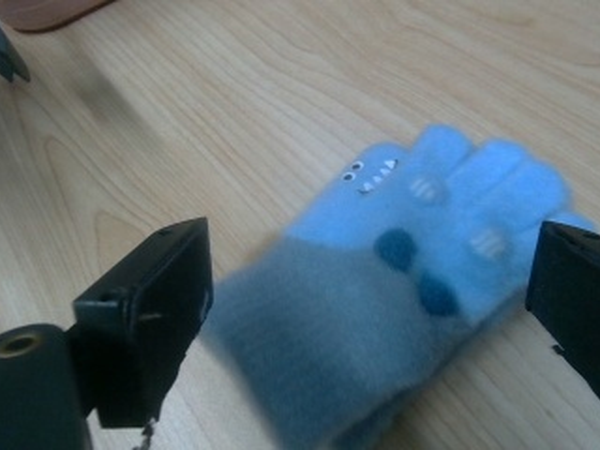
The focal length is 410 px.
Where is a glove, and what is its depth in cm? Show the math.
Location: (420, 246)
Endpoints: (318, 198), (454, 347)
Size in pixels = sqrt((454 - 318)^2 + (347 - 198)^2) = 202 px
Actual size ≈ 7.0 cm
Depth = focal length * actual size / size in pixels = 410 * 7.0 / 202 = 14.2 cm
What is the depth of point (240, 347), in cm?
11.6
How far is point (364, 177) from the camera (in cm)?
15.4
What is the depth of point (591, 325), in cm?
7.5
